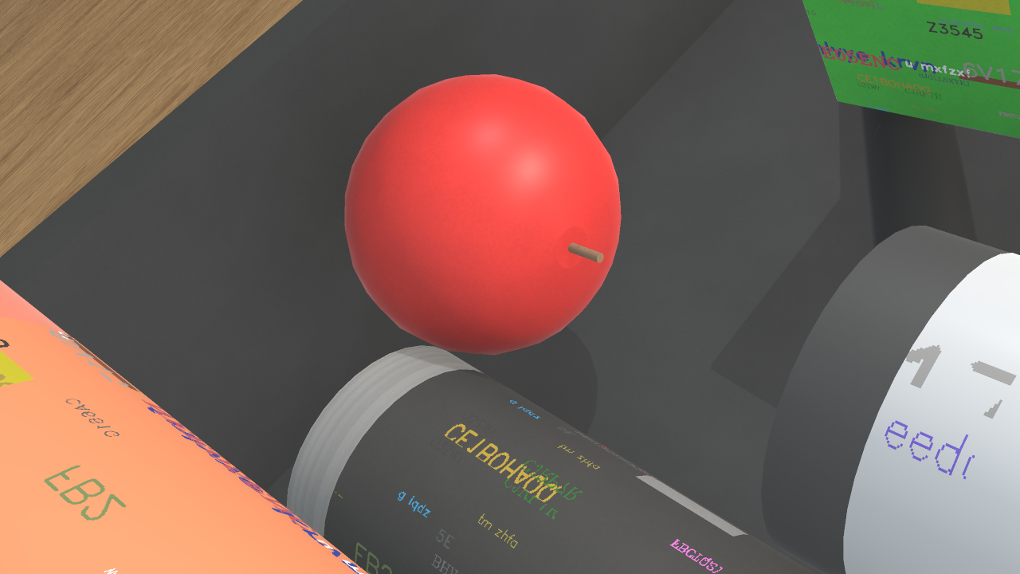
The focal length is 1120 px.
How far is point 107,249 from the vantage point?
27.2 cm

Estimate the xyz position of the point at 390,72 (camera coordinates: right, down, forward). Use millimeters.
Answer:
(-34, -61, 318)

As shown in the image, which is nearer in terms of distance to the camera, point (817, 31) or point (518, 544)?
point (518, 544)

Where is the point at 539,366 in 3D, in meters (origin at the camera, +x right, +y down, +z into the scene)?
(0.009, 0.025, 0.352)

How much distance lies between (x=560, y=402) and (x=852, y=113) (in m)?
0.146

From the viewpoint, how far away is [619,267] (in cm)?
36.9

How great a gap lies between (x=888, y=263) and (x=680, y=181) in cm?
21.3

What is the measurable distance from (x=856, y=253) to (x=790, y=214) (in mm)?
27

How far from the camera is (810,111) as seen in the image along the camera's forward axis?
1.280 ft

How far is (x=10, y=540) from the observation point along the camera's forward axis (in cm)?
13.3

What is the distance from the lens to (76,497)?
0.140m

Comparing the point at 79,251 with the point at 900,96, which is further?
the point at 900,96

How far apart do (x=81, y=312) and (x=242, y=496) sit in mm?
137

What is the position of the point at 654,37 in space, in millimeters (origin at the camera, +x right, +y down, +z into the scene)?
(53, -91, 408)

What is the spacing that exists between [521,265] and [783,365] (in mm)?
98

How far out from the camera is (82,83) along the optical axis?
1.745 metres

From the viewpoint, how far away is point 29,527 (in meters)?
0.135

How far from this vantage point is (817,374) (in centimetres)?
17.0

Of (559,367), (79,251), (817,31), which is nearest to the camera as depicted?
(79,251)

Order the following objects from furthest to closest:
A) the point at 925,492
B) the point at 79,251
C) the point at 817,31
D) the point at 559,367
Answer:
1. the point at 559,367
2. the point at 817,31
3. the point at 79,251
4. the point at 925,492

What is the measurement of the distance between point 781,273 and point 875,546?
19.1cm

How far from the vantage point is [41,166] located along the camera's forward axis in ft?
5.362

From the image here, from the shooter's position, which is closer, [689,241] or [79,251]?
[79,251]
